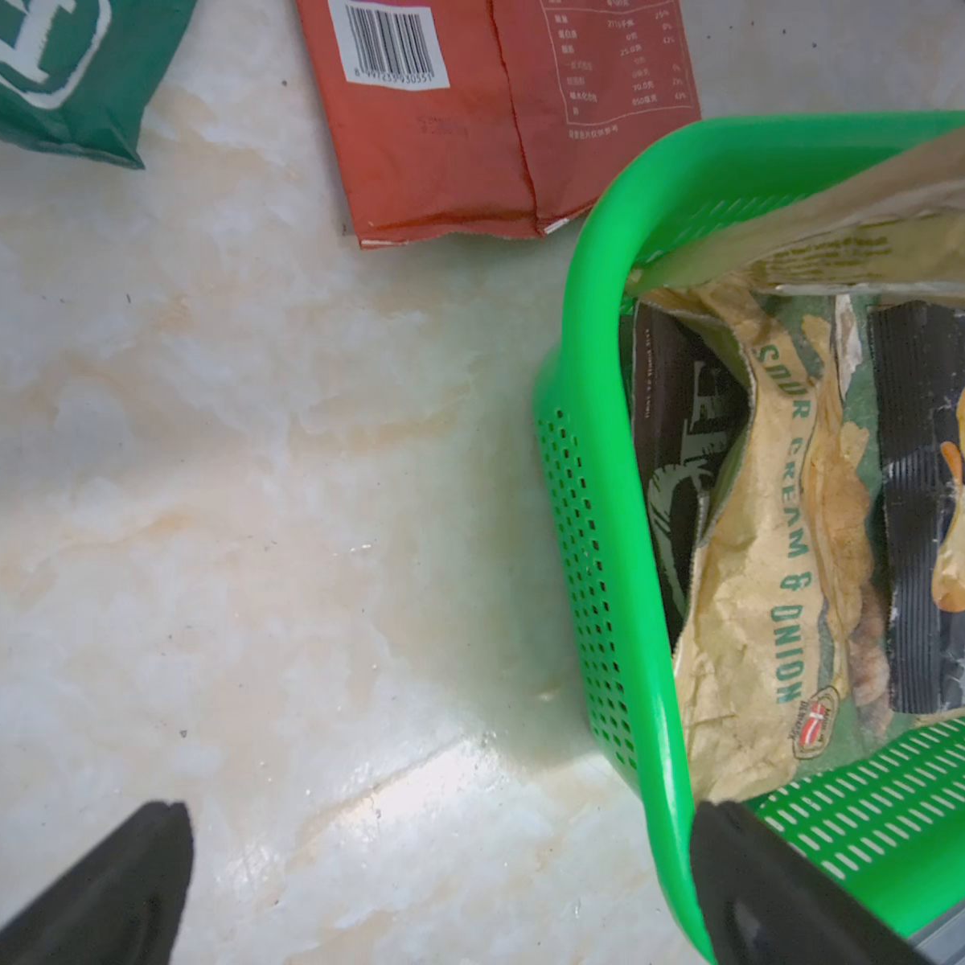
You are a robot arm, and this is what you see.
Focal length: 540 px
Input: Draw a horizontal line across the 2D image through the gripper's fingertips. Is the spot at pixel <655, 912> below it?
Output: Yes
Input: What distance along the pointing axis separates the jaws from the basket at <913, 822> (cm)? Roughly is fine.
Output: 8 centimeters
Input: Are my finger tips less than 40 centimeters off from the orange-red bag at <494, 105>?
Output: Yes
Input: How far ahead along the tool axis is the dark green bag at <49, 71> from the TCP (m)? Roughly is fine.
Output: 0.15 meters
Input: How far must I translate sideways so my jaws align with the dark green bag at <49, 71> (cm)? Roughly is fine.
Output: Left by 12 centimeters
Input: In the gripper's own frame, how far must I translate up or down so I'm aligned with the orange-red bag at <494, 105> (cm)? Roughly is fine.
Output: Up by 13 centimeters
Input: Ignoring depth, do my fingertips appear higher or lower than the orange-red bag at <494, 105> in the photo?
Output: Lower
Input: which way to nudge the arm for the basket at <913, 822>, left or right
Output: Right
